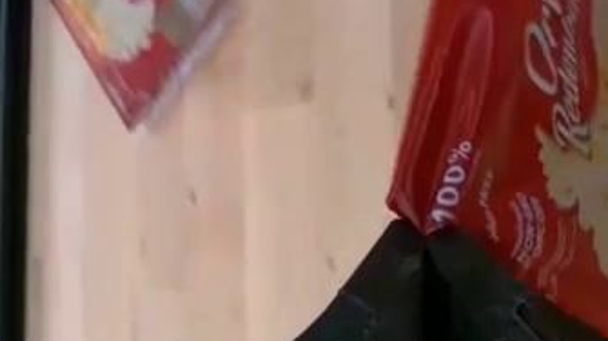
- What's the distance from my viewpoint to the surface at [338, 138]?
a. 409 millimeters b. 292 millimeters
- b
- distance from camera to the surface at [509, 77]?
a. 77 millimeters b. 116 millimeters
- b
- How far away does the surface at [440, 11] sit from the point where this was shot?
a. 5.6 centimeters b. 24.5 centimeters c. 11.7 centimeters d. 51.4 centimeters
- c
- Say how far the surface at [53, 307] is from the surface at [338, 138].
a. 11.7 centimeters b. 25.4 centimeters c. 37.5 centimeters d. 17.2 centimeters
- b
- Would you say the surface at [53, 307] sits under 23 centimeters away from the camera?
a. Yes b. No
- b
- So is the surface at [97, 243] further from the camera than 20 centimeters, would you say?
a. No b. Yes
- b
